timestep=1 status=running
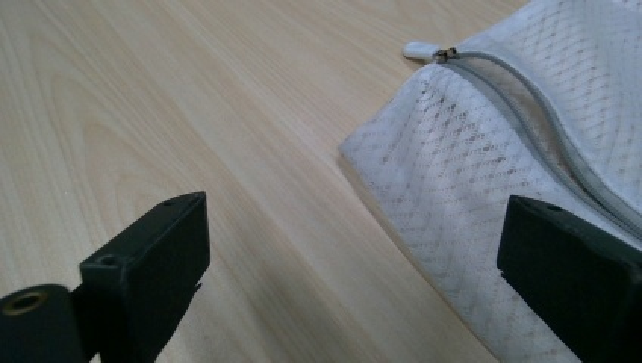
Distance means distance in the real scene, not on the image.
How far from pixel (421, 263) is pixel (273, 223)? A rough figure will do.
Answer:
56 millimetres
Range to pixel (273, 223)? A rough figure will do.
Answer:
127 millimetres
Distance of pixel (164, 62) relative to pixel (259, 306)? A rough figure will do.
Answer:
135 millimetres
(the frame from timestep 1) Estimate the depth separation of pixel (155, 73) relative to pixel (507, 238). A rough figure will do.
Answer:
81 millimetres
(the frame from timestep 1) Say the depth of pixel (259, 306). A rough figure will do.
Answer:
112 millimetres
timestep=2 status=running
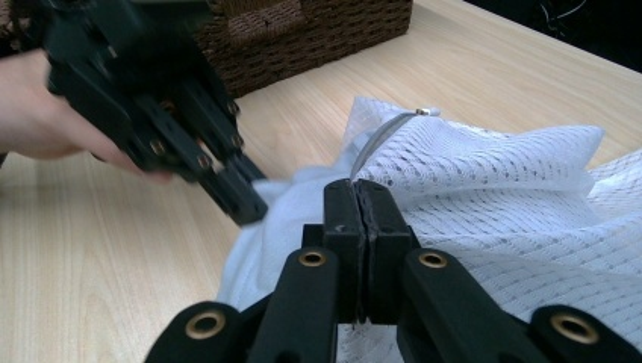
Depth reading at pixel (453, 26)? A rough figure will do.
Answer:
426 millimetres
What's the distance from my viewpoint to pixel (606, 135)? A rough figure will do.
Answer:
286 millimetres
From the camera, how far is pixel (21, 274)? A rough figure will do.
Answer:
239 millimetres
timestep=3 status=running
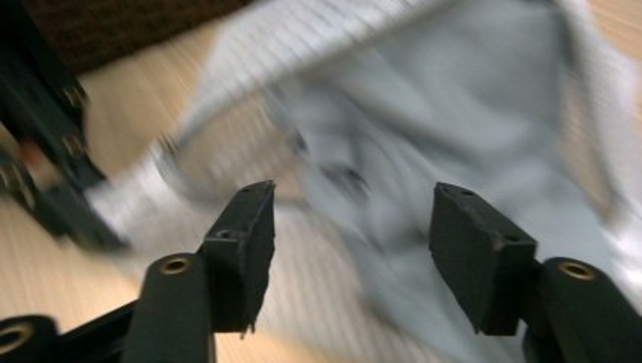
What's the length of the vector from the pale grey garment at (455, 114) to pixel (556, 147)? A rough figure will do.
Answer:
61 millimetres
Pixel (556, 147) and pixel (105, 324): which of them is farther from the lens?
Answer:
Pixel (556, 147)
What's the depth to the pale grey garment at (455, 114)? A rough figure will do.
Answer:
205 millimetres
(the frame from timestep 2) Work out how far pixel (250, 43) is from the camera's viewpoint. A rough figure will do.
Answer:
324 millimetres
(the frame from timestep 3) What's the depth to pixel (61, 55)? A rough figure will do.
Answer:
229 millimetres
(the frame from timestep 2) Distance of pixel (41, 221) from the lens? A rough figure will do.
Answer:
268 millimetres
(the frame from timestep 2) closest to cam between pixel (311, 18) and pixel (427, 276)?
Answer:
Pixel (427, 276)
